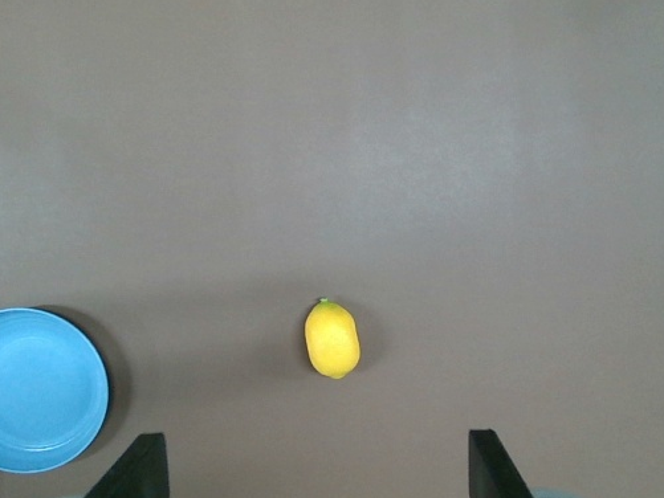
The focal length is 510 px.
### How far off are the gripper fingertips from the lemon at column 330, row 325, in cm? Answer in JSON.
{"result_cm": 39.5}

